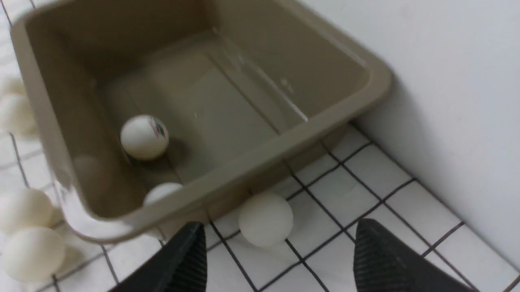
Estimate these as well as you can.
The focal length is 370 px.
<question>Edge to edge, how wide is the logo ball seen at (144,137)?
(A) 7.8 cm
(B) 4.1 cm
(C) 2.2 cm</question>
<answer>B</answer>
